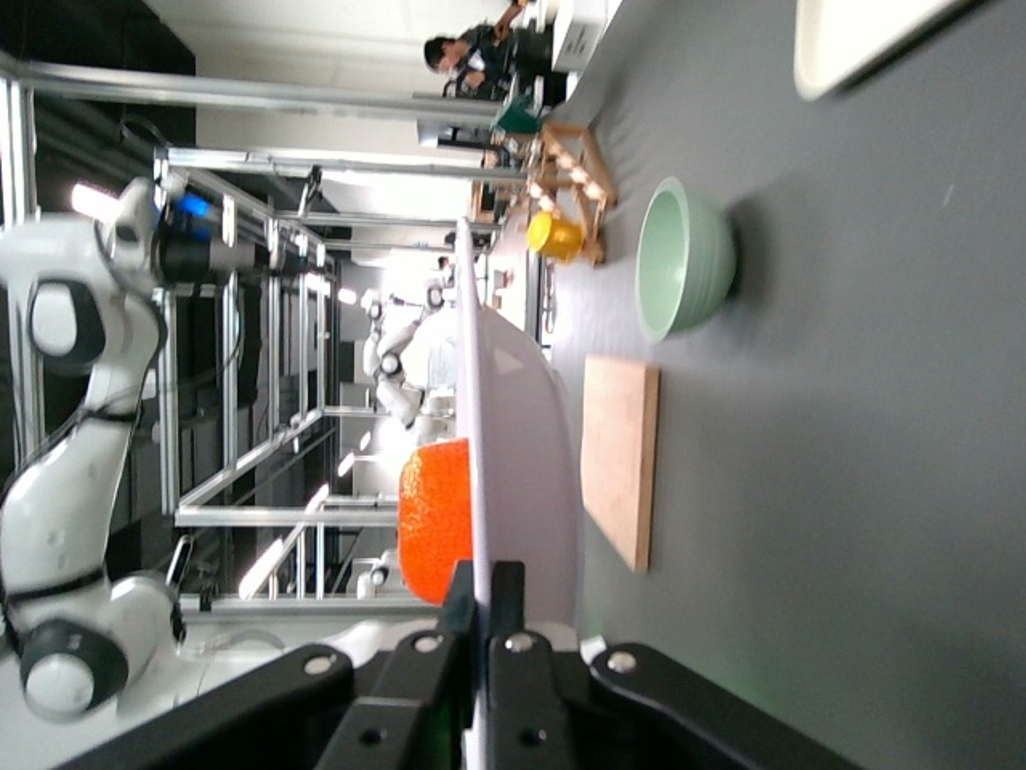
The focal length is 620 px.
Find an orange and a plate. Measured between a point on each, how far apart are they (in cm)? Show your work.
Orange: at (435, 520), depth ≈ 20.2 cm
Plate: at (521, 417), depth ≈ 17.9 cm
Offset in the image plane ≈ 4.5 cm
Depth offset = 20.2 - 17.9 = 2.3 cm
Total distance = √(offset in the image plane² + depth offset²) = √(4.5² + 2.3²) = 5.1 cm
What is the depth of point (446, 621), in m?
0.132
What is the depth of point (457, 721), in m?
0.123
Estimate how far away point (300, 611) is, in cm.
147.5
